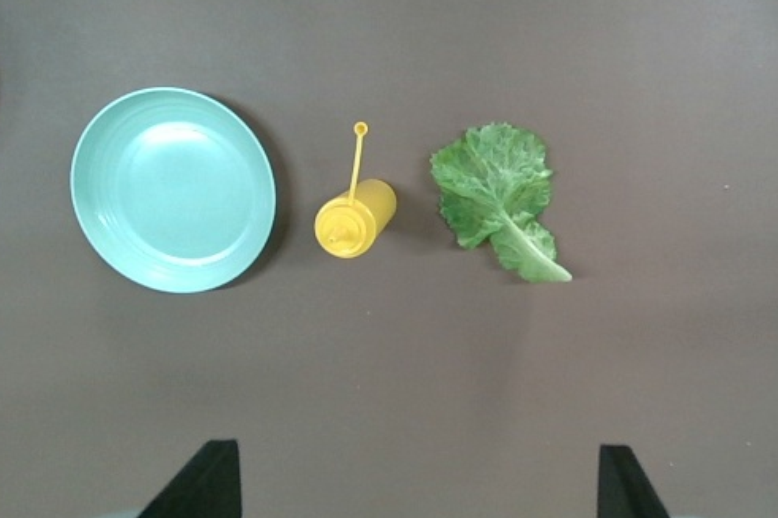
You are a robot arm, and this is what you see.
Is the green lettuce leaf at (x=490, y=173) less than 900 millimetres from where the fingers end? yep
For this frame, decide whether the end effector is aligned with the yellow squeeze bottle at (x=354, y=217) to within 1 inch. nope
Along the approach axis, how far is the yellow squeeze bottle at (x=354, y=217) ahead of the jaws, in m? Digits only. 0.305
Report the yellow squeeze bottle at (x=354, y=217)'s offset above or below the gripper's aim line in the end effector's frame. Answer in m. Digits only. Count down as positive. -0.038
